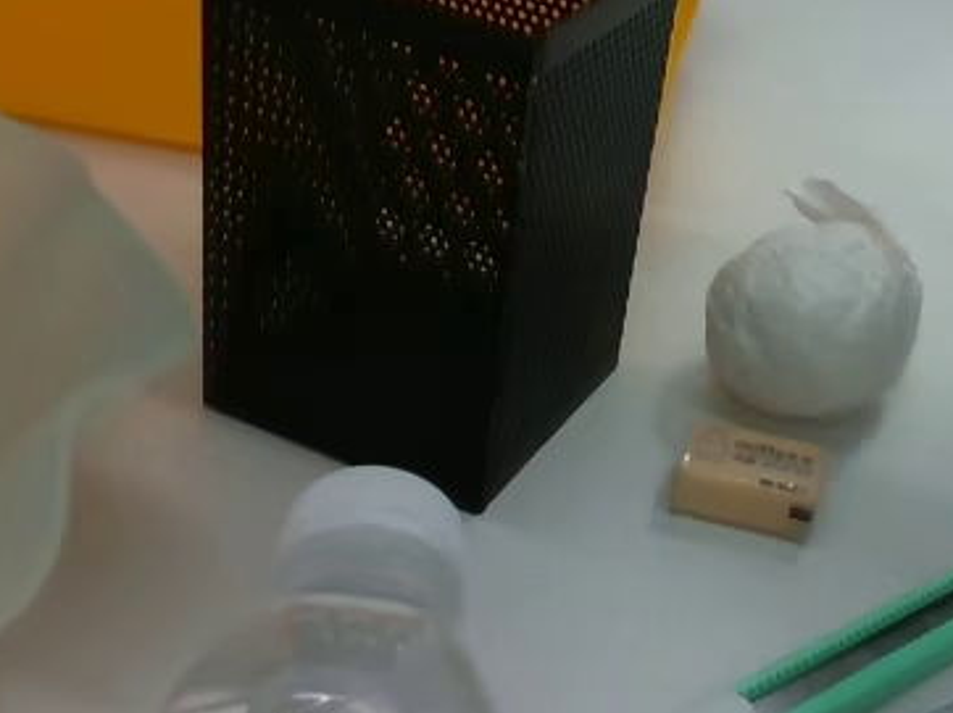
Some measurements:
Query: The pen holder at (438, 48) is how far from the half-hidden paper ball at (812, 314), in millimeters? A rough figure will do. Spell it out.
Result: One hundred fourteen millimetres.
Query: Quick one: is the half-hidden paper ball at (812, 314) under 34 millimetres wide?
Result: No.
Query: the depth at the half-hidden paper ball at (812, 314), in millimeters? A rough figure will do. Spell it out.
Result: Three hundred sixty-five millimetres.
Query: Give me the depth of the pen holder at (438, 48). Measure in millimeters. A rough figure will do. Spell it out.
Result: Two hundred ninety-four millimetres.
